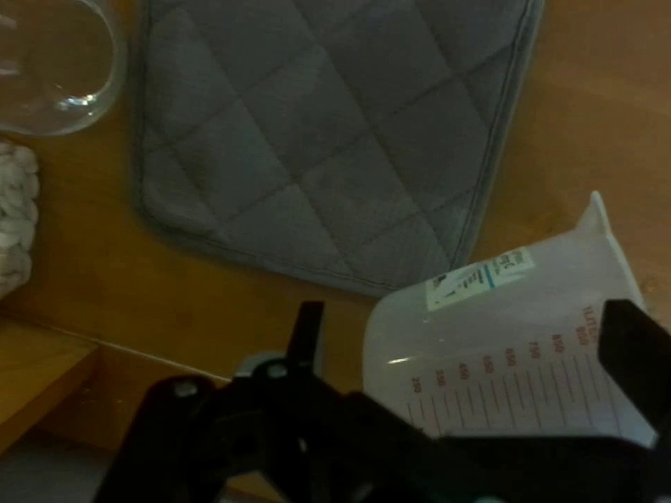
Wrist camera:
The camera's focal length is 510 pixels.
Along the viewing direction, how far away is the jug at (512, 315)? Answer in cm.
Depth: 19.5 centimetres.
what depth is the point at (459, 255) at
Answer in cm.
29.3 centimetres, roughly.
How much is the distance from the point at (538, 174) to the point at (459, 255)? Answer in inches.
They're about 2.5 inches apart.
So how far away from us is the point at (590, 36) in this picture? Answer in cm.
Maybe 26.0 centimetres.
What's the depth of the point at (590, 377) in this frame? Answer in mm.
About 180 millimetres.
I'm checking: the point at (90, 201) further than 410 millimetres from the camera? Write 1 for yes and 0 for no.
0
